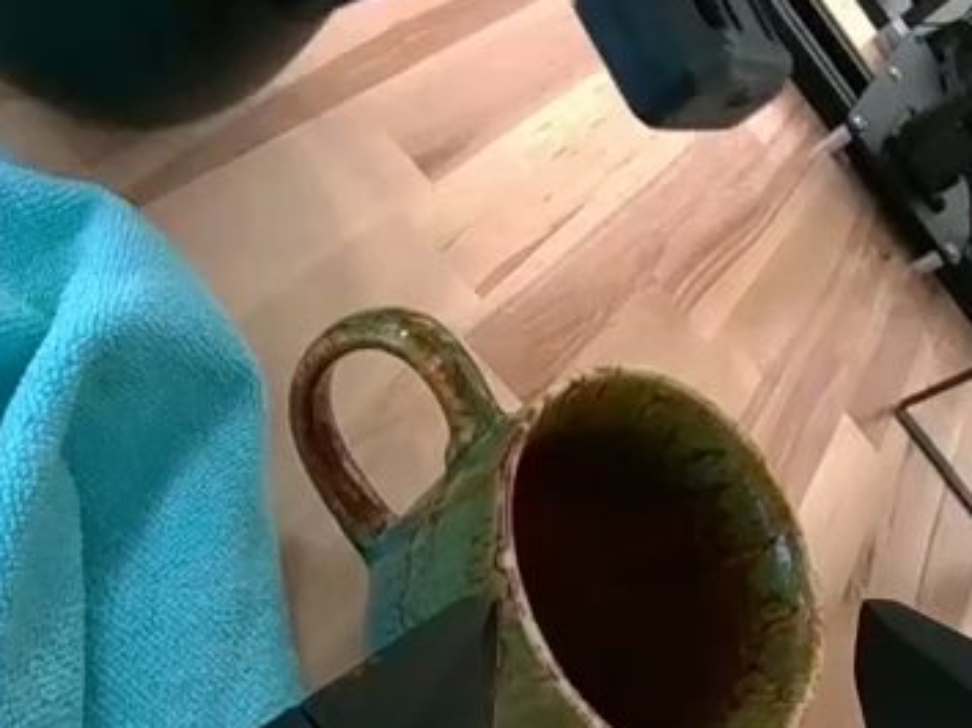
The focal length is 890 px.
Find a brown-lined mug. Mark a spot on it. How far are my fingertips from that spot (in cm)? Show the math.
Where the fingertips would meet: at (695, 644), depth ≈ 11.0 cm
Brown-lined mug: at (602, 517), depth ≈ 27.1 cm
Ahead = object depth - fingertip depth = 27.1 - 11.0 = 16.1 cm
Right of the fingertips ≈ -1.3 cm
Down from the fingertips ≈ -1.0 cm
Distance = √(ahead² + right² + down²) = √(16.1² + (-1.3)² + (-1.0)²) = 16.2 cm
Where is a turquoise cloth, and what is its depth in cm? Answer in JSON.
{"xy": [12, 627], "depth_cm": 18.6}
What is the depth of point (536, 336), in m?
0.369
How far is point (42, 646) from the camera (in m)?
0.195
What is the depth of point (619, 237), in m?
0.423
